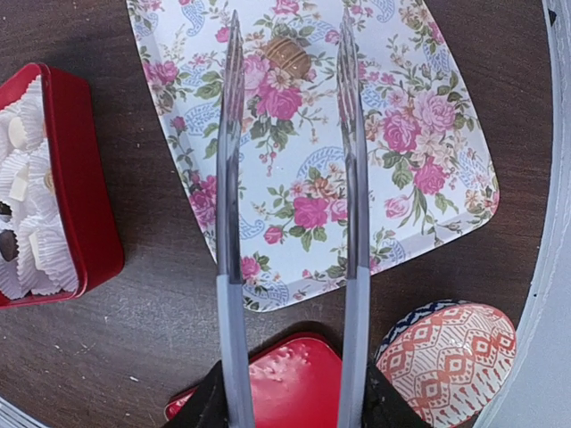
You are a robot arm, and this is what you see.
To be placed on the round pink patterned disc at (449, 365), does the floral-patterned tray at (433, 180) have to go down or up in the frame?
down

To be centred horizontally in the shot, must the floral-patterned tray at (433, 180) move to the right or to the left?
left

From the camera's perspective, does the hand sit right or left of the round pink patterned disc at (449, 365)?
left

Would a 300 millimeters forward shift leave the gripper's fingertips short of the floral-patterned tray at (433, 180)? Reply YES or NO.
NO

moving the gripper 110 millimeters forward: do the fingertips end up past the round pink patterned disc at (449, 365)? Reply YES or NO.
YES

